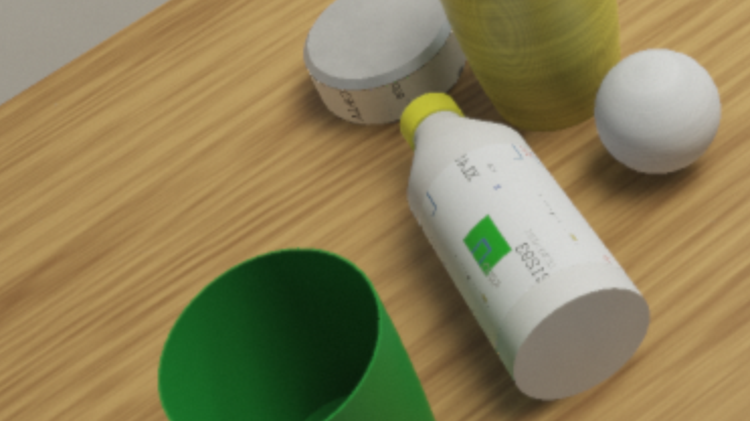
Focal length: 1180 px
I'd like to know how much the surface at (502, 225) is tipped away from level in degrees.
8 deg.
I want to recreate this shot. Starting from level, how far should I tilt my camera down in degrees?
46 deg.
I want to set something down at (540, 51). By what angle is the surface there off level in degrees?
87 deg.
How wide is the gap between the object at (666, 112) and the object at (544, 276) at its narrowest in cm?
3.1 centimeters.
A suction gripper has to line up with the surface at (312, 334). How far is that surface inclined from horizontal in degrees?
87 deg.
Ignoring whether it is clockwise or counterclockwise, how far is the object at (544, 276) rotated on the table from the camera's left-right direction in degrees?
68 deg.
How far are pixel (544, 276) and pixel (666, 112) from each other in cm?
10.4 centimeters.
